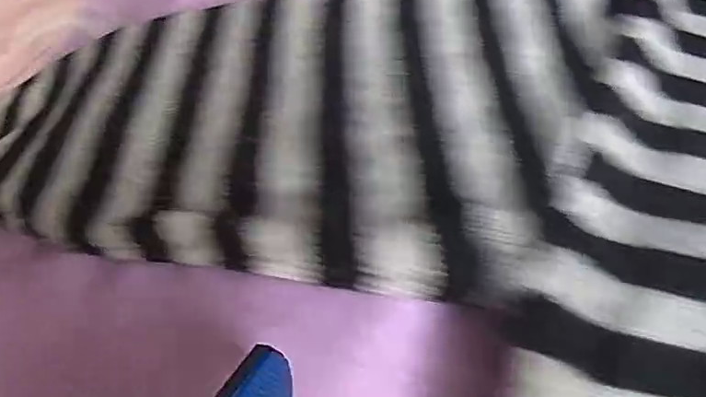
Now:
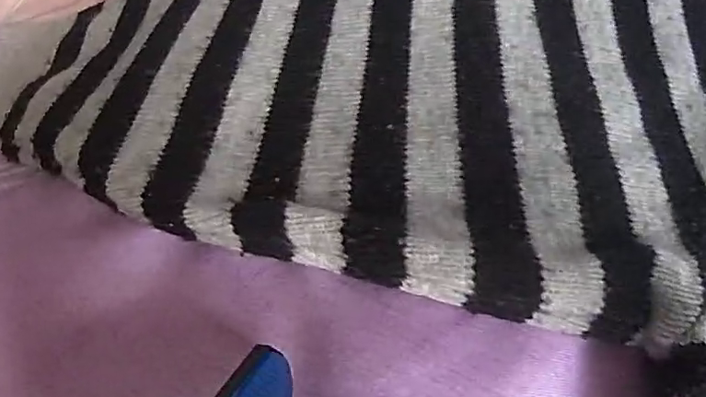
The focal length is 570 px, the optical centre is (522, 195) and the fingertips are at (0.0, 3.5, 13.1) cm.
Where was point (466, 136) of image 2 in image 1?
[327, 136]
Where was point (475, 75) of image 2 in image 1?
[337, 82]
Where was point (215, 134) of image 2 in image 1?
[125, 168]
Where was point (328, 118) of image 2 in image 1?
[214, 140]
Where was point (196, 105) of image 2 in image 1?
[110, 147]
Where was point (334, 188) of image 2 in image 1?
[216, 197]
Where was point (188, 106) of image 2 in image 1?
[104, 149]
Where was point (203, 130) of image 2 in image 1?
[115, 167]
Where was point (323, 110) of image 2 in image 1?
[211, 135]
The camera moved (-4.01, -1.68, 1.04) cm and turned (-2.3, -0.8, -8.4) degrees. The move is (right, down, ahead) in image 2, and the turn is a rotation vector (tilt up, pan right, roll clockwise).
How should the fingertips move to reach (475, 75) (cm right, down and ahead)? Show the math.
In image 1: (337, 82)
Lens distortion: too large to triangulate
Depth by eye ≈ 16.8 cm
Right of the camera = (x - centre x) * depth / focal length = (475 - 522) * 16.8 / 570 = -1.4 cm
Down from the camera = (y - centre y) * depth / focal length = (75 - 195) * 16.8 / 570 = -3.5 cm
From the fingertips = (right, down, depth) - fingertips = (-1.4, -3.5, 16.8) - (0.0, 3.5, 13.1) = (-1.4, -7.0, 3.7) cm
Between the fingers? no
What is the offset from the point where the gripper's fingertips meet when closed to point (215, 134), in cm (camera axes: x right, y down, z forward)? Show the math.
In image 1: (125, 168)
Lens distortion: too large to triangulate
Depth by eye ≈ 14.4 cm
Right of the camera ≈ -8.7 cm
Down from the camera ≈ -1.7 cm
From the fingertips = (right, down, depth) - fingertips = (-8.7, -1.7, 14.4) - (0.0, 3.5, 13.1) = (-8.7, -5.2, 1.3) cm
Between the fingers? no
